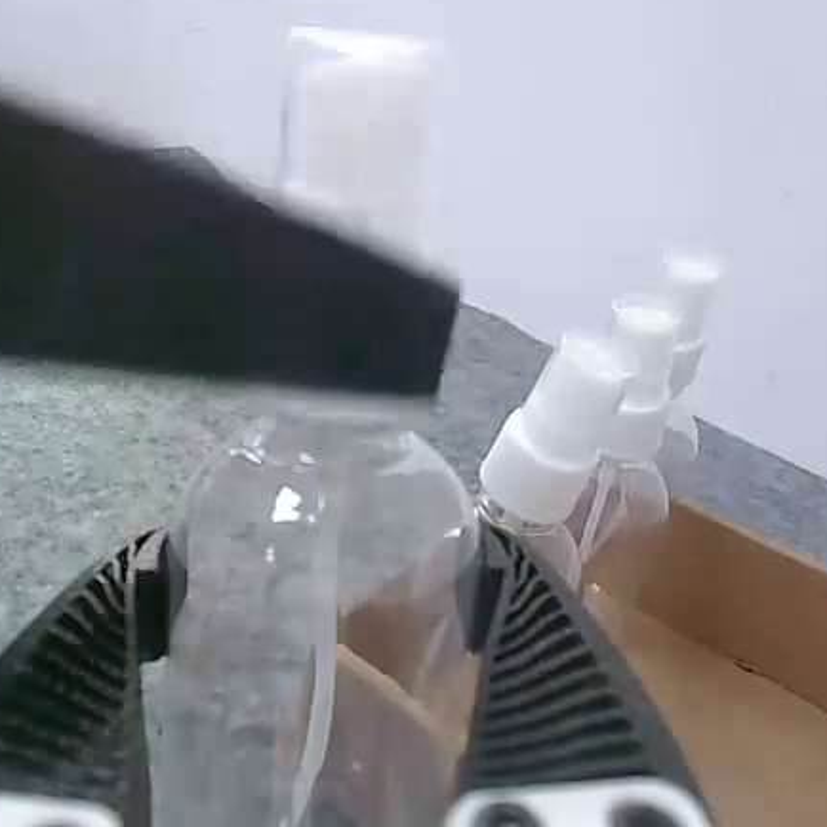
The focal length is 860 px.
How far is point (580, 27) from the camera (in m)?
0.456
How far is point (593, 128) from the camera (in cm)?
46.3
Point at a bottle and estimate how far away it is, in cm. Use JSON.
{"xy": [538, 465], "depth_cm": 18.8}
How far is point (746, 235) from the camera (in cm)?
42.3
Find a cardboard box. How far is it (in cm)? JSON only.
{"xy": [797, 683], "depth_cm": 29.1}
